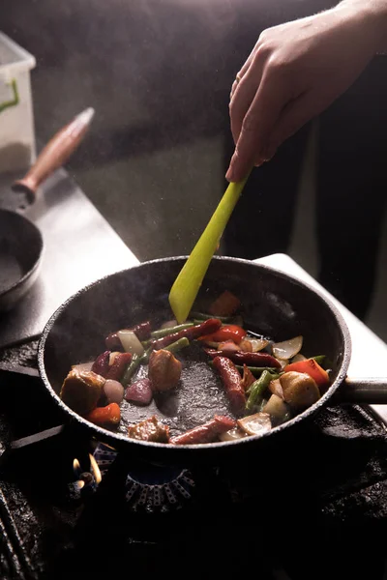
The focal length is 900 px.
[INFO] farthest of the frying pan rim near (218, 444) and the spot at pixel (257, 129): The spot at pixel (257, 129).
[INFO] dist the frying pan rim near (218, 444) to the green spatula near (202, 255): 215 millimeters.
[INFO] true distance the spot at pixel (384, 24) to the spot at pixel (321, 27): 66 millimeters.
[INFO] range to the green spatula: 830 millimeters.
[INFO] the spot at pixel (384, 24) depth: 791 millimeters.
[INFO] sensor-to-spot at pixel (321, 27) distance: 764 millimeters.
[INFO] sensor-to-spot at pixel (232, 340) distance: 868 millimeters.
